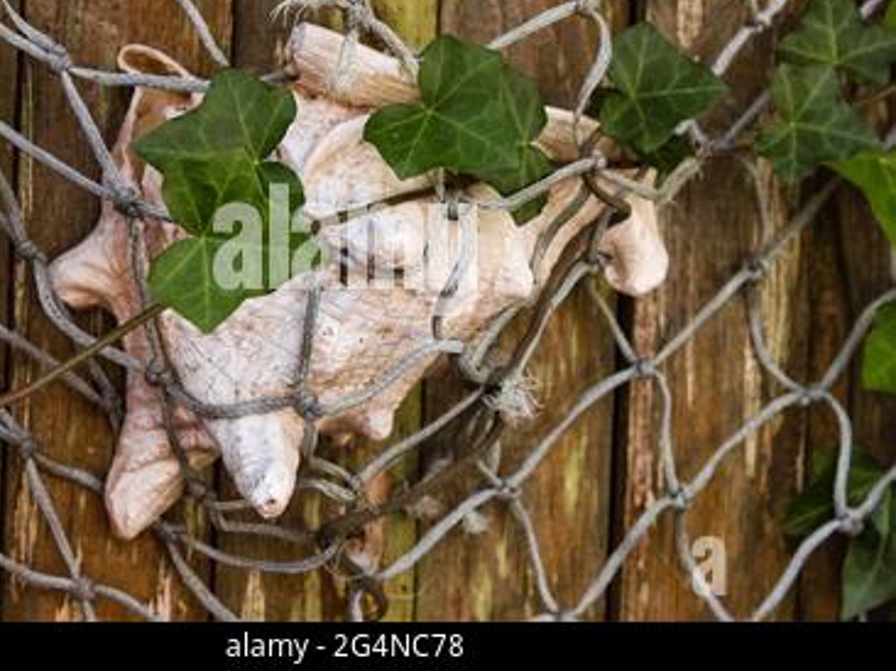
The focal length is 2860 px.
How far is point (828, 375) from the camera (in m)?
1.023
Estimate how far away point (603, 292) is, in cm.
99.7
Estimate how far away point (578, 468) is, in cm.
100.7
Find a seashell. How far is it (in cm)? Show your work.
Location: (351, 295)
Edges: (130, 393), (605, 143)
Size in the image = sqrt((605 - 130)^2 + (393 - 143)^2) = 537 px
True size ≈ 17.0 cm
Distance from the camera = focal length * true size / size in the image = 2860 * 17.0 / 537 = 90.5 cm
